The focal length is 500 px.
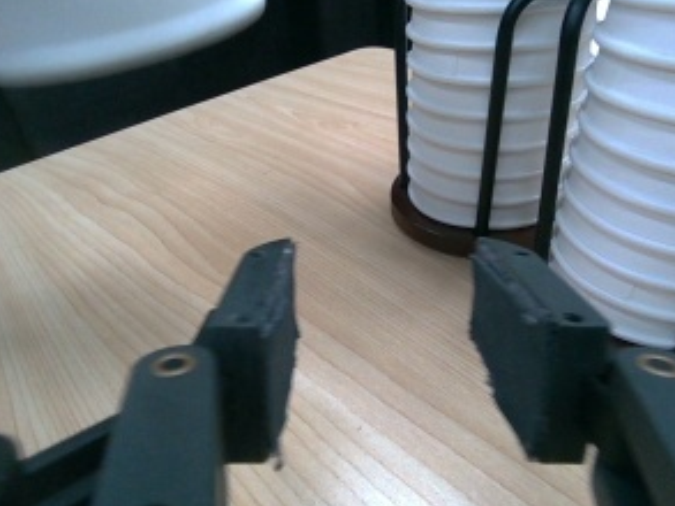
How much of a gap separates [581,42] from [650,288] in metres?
0.097

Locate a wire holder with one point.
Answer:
(533, 113)

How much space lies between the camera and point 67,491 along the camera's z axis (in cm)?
6.1

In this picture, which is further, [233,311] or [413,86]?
[413,86]

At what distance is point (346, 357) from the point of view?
0.212 meters

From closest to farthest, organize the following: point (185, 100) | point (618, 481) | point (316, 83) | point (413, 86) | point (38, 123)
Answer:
1. point (618, 481)
2. point (413, 86)
3. point (316, 83)
4. point (38, 123)
5. point (185, 100)

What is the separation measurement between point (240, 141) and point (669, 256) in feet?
1.055

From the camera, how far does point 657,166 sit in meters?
0.150

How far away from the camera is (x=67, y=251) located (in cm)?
29.8

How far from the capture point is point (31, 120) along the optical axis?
3.384 feet

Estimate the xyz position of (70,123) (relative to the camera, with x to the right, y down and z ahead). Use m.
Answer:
(-0.576, -0.281, 1.079)

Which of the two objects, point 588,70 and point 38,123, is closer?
point 588,70

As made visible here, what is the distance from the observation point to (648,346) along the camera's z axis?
18.3 centimetres

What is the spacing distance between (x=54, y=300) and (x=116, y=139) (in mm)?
220

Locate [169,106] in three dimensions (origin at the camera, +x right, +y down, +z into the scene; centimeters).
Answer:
(-40.4, -35.2, 120.4)

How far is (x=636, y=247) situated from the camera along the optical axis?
0.549ft

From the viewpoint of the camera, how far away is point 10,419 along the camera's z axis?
201 mm

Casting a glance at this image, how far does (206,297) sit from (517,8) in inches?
7.37
